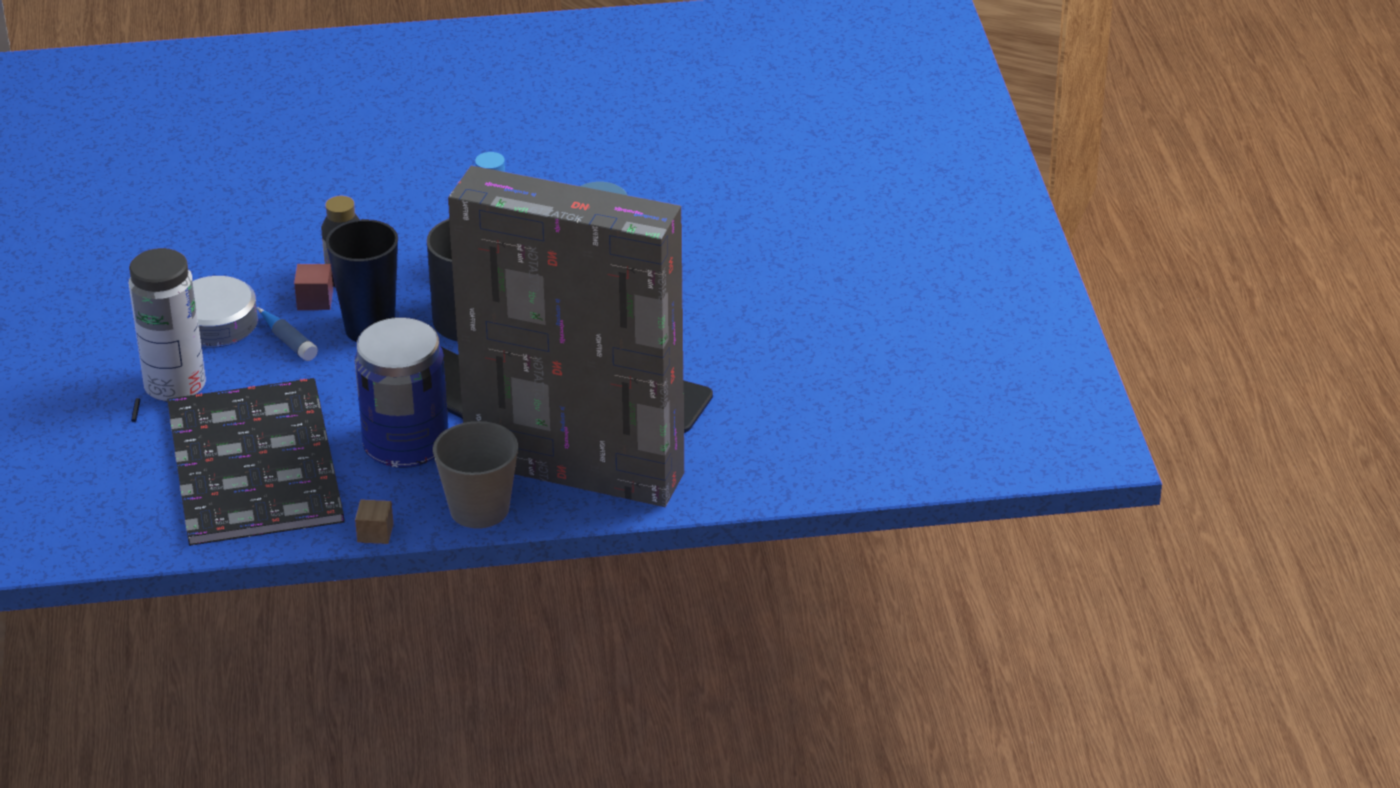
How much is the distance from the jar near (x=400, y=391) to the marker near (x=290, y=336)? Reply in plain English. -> Looks like 0.8 ft.
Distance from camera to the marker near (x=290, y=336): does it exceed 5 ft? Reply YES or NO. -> YES
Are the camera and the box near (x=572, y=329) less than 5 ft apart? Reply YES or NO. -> NO
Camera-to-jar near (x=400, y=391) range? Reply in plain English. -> 9.6 ft or so.
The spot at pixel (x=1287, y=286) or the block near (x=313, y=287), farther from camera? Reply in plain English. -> My answer is the spot at pixel (x=1287, y=286).
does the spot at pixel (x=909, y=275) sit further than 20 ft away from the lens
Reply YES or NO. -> NO
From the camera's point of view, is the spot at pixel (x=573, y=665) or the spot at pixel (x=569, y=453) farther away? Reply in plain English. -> The spot at pixel (x=573, y=665) is the farther one.
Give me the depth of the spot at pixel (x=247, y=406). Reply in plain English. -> Looks like 10.0 ft.
